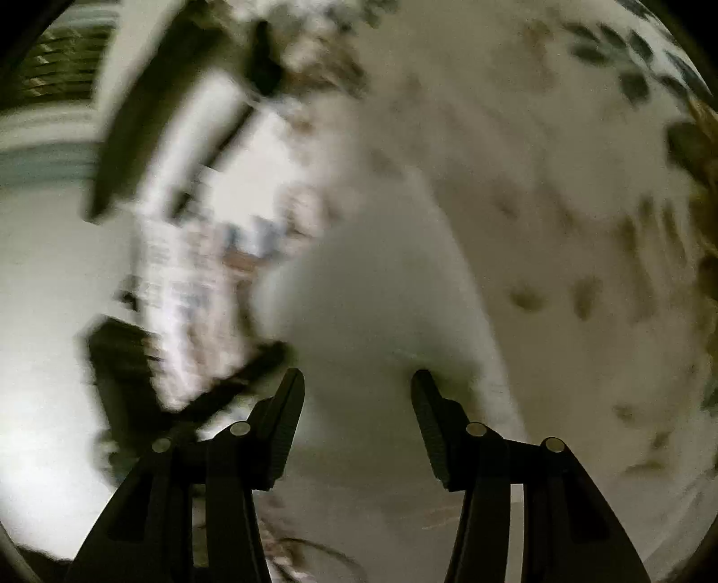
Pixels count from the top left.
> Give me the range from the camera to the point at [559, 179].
About 9.6 cm
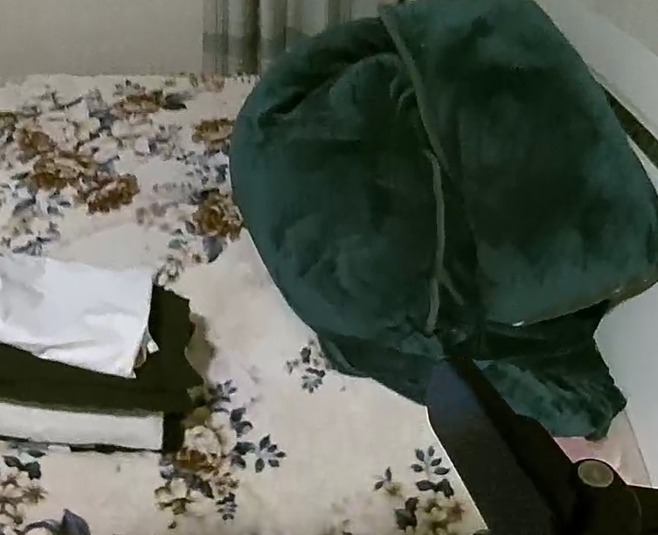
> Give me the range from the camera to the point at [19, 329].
About 55.3 cm
